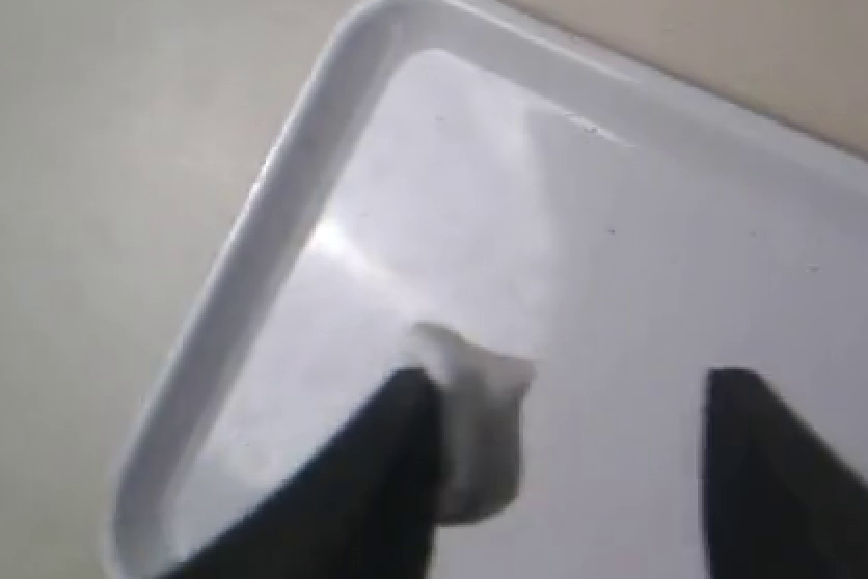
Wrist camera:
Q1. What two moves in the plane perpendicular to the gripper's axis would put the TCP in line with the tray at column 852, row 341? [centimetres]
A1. 6.1 centimetres right; 4.1 centimetres down.

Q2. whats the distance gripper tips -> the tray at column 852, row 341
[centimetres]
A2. 12.0 centimetres.

